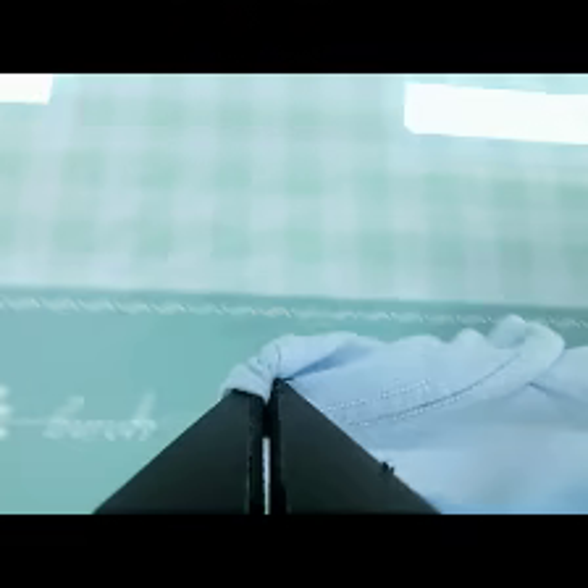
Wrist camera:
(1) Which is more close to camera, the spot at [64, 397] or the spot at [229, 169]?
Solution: the spot at [64, 397]
